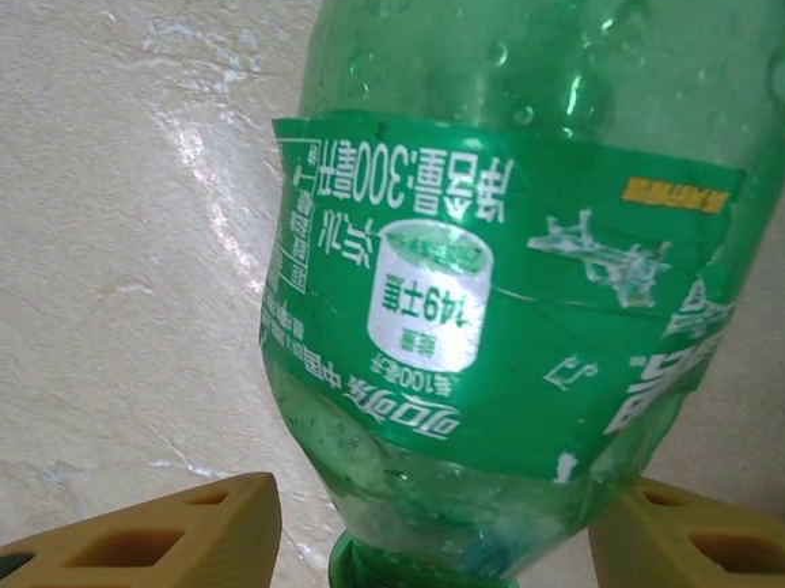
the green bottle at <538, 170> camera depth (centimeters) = 5.2
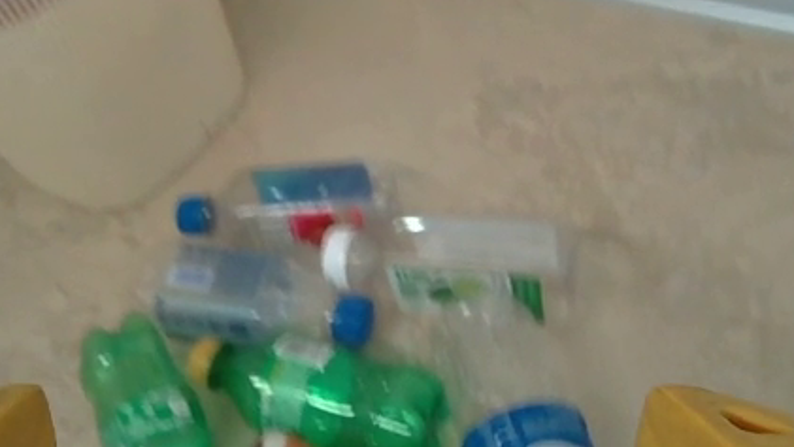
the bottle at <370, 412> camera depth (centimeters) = 39.7
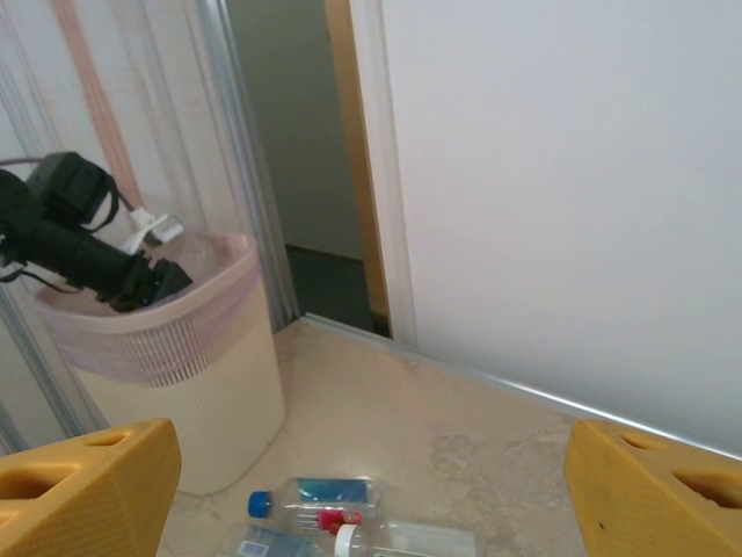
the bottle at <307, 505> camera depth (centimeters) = 55.0
